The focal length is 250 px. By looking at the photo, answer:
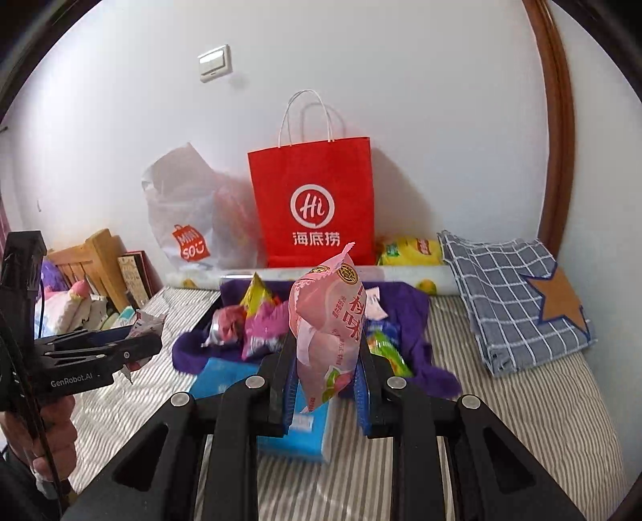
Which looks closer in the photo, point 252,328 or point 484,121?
point 252,328

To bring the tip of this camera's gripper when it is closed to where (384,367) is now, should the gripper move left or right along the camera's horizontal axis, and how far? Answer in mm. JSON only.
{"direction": "right", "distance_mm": 22}

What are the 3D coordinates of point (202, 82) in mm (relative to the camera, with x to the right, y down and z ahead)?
(-295, -458, 405)

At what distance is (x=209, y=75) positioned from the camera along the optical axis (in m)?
0.40

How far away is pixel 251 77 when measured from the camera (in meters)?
0.40

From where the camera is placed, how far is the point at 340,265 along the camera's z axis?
10.7 cm

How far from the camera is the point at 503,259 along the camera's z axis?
39.9 centimetres

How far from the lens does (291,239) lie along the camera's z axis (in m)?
0.48

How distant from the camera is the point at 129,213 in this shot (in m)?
0.65

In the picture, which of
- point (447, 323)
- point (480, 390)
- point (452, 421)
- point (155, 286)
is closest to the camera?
point (452, 421)

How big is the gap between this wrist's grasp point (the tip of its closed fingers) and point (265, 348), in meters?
0.20

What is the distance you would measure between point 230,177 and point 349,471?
1.997ft

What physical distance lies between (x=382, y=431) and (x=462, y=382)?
260 mm

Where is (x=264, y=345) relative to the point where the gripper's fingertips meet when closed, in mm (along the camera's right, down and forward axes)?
(-79, 56, 171)

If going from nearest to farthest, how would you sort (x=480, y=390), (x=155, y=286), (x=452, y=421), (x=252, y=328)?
1. (x=452, y=421)
2. (x=480, y=390)
3. (x=252, y=328)
4. (x=155, y=286)

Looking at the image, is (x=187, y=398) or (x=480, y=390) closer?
(x=187, y=398)

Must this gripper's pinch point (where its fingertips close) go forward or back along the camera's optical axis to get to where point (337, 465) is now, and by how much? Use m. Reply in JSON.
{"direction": "forward", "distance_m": 0.061}

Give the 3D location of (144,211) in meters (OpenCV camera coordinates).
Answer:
(-0.597, -0.204, 0.636)

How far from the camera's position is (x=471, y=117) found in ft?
1.22

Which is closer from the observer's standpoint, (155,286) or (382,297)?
(382,297)

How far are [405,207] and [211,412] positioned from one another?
1.741ft

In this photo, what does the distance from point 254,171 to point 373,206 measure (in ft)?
0.74

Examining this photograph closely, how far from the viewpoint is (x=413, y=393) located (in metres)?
0.07

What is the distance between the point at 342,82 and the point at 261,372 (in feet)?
1.71

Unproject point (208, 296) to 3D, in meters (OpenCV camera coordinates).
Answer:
(-0.250, 0.051, 0.487)

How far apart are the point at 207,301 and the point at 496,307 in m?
0.54

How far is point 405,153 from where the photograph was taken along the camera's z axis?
45.0 centimetres
